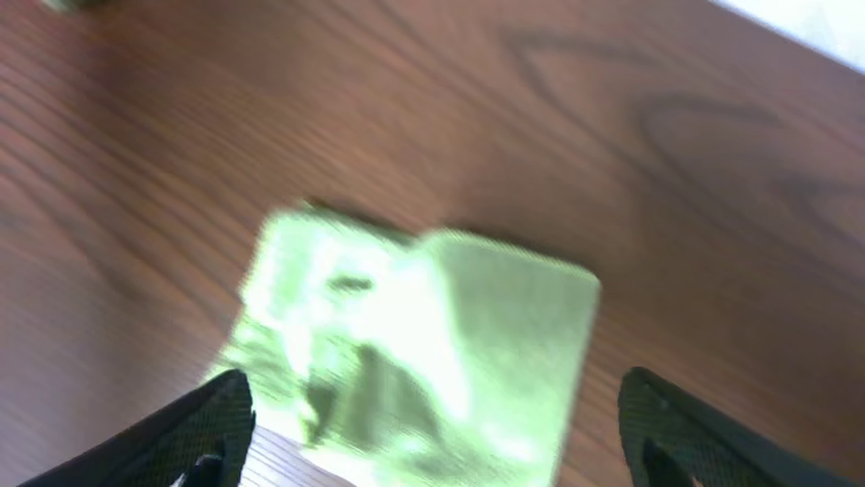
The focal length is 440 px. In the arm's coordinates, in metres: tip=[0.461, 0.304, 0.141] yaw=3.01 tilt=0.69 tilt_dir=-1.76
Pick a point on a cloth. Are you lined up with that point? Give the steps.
Cloth: at (407, 345)
Going straight down, the gripper lands at: (417, 378)
Gap right in the picture: about -0.005 m
Gap up in the picture: about 0.015 m
Picture right, in the arm's axes = (cos(yaw), sin(yaw)) = (cos(3.01), sin(3.01)) = (-0.991, 0.131)
Picture up, in the arm's axes = (-sin(yaw), cos(yaw)) = (-0.131, -0.991)
Move = gap right * picture right + gap up * picture up = -0.005 * (-0.991, 0.131) + 0.015 * (-0.131, -0.991) = (0.003, -0.016) m
Goal = tip + move = (0.461, 0.304) + (0.003, -0.016) = (0.464, 0.288) m
Distance to move = sqrt(0.003^2 + (-0.016)^2) = 0.016 m
Lined up (within 0.02 m)? 0.016 < 0.02, so yes
